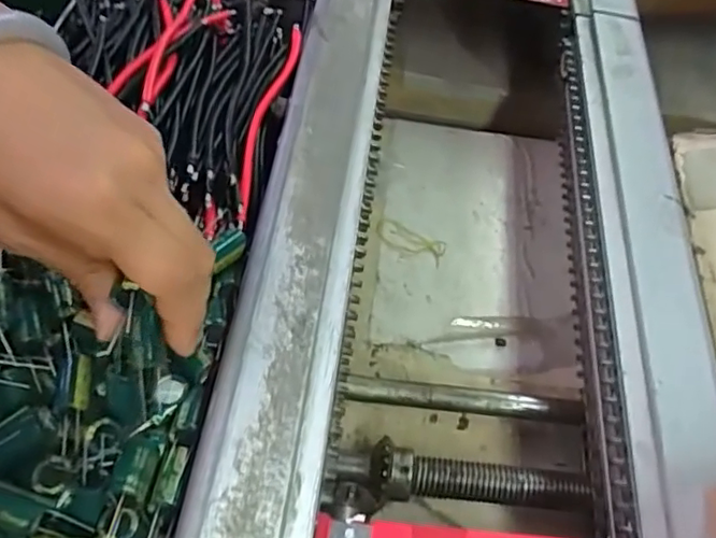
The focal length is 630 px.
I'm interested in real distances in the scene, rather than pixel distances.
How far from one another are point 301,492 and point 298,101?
0.219 m

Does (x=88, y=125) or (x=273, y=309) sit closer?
(x=88, y=125)

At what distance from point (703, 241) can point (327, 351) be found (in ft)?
0.730

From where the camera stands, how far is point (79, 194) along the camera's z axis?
0.233 m

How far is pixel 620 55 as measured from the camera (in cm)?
41.4

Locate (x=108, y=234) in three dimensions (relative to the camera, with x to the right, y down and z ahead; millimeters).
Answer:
(-90, -13, 237)

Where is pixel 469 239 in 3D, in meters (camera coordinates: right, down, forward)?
(0.082, -0.022, 0.459)

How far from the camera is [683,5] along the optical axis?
52.5cm

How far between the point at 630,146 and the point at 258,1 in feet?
0.906

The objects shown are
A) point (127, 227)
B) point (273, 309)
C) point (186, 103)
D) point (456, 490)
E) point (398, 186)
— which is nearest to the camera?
point (127, 227)

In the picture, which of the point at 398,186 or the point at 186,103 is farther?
the point at 398,186

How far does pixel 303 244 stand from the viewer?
1.034 feet

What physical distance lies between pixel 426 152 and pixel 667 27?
0.278m

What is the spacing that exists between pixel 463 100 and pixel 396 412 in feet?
0.988

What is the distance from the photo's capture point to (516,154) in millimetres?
511

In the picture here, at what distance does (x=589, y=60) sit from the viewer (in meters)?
0.417

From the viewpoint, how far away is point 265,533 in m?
0.246

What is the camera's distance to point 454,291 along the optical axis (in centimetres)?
43.6

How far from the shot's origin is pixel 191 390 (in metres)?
0.309

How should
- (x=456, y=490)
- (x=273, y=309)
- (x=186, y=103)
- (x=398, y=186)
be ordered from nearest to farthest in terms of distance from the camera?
(x=273, y=309) < (x=456, y=490) < (x=186, y=103) < (x=398, y=186)

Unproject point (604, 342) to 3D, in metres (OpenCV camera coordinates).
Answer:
(0.126, 0.037, 0.313)

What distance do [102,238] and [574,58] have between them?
0.336 m
